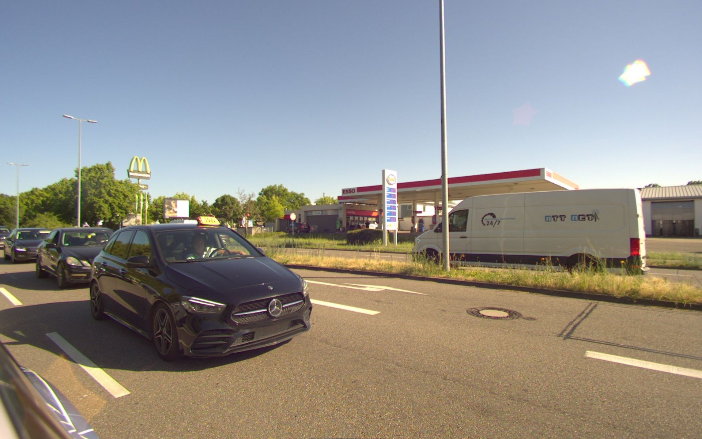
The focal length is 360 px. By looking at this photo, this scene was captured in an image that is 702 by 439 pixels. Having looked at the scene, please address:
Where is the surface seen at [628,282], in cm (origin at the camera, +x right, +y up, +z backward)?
(553, -123, -713)

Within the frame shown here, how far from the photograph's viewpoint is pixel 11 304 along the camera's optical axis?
7.21 meters

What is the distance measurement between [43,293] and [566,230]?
13.1m

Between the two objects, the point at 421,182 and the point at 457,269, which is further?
the point at 421,182

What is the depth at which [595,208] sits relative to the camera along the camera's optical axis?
9.55m

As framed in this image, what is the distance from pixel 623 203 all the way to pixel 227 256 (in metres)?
9.52

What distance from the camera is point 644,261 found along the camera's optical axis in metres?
8.73

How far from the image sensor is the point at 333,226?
2222 inches

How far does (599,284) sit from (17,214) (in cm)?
6696

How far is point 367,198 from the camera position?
47327mm

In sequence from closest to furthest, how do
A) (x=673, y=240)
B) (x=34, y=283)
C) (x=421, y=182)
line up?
(x=673, y=240) → (x=34, y=283) → (x=421, y=182)

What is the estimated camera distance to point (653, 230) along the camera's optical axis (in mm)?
8719

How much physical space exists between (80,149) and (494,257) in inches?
1310

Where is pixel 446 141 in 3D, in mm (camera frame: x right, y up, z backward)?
(2734, 2019, -9819)

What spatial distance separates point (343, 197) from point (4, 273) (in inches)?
1395

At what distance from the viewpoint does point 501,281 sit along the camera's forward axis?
837 centimetres

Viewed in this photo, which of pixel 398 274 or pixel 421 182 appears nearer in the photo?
pixel 398 274

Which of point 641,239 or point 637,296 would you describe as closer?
point 637,296

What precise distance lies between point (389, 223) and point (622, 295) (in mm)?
24676

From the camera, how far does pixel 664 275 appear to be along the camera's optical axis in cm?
852

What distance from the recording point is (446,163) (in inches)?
387

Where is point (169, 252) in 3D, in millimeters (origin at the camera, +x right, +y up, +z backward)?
(-2671, -497, -5521)

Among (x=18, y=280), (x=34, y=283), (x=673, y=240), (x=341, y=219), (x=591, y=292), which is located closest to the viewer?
(x=591, y=292)
